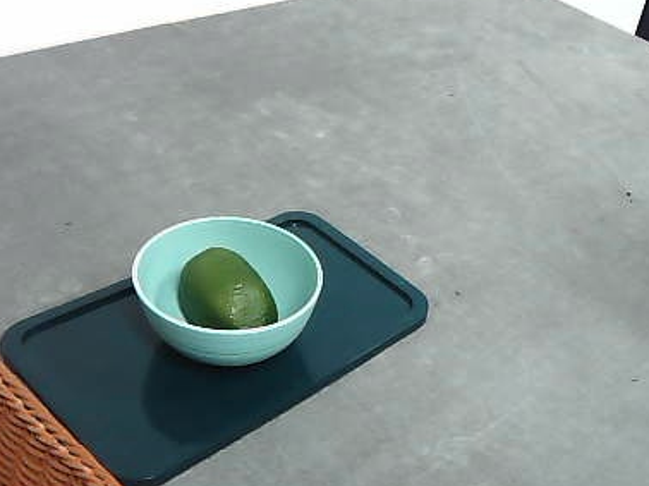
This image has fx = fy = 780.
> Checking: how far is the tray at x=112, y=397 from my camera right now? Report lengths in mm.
That's 495 mm.
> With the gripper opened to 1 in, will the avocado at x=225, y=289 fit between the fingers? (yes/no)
no
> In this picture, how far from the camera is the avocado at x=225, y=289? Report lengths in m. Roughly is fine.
That's 0.52 m.
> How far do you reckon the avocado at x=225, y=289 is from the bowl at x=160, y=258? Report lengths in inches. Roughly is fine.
2 in or so.
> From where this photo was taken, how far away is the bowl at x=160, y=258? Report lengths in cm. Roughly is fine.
53 cm, roughly.
